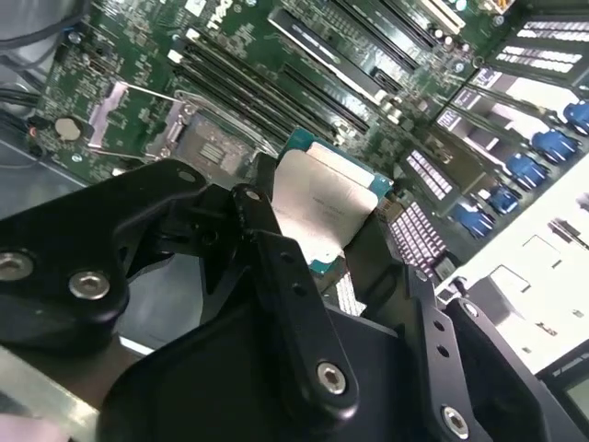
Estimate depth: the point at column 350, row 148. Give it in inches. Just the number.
13
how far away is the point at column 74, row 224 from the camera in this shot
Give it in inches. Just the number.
3
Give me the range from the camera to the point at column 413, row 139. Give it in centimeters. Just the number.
32
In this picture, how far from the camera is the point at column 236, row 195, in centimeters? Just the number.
11
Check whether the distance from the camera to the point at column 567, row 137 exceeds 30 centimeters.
No
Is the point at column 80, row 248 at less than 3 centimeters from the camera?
No
